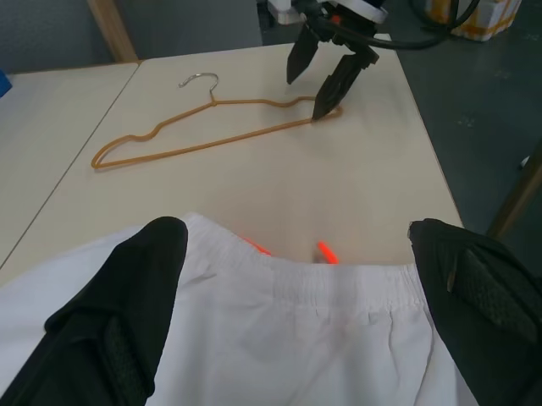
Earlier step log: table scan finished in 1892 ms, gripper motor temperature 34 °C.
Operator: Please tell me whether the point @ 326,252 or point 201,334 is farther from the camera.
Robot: The point @ 326,252.
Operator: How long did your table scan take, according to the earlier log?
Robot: 1892 ms
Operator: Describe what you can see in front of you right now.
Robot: A white garment with a gathered edge lies across the near part of a pale tabletop, between two dark gripper fingers. Further back, an orange-tan clothes hanger with a metal hook rests on the table, and another dark gripper is at its right end. Small bright orange-red pieces show just beyond the garment's edge.
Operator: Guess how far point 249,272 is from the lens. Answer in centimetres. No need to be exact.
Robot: Roughly 24 cm.
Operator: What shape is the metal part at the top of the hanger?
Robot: It is a curved hook.
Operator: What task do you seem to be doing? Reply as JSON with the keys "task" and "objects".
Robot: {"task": "handling a white garment, possibly to put it on a hanger", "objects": ["white garment", "clothes hanger"]}
